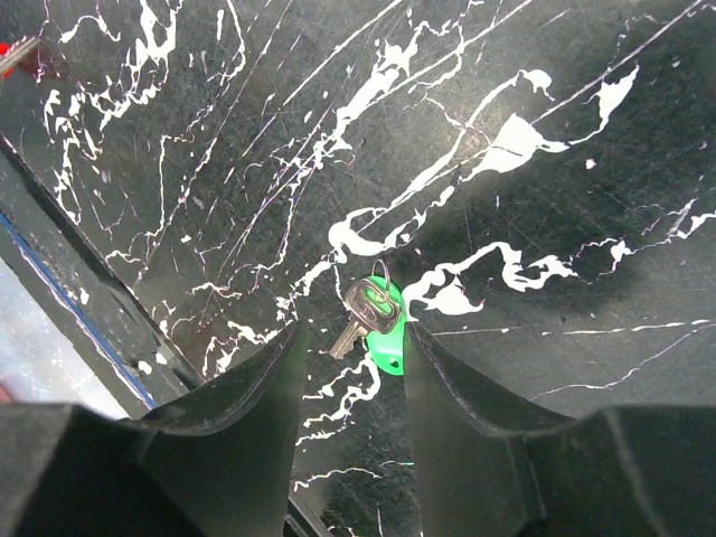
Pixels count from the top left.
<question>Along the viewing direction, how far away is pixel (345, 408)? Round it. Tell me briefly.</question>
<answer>Looks like 9 in.</answer>
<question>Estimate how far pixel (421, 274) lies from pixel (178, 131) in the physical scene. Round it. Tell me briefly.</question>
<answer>Somewhere around 5 in.</answer>
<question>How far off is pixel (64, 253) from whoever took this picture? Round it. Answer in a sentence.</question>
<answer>I'd say 13 in.</answer>
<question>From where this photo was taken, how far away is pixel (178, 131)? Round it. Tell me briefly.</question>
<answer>Roughly 8 in.</answer>
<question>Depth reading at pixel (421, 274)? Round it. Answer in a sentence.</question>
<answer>I'd estimate 7 in.</answer>
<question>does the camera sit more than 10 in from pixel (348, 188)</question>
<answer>No.</answer>
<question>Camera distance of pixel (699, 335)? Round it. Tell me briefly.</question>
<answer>Close to 5 in.</answer>
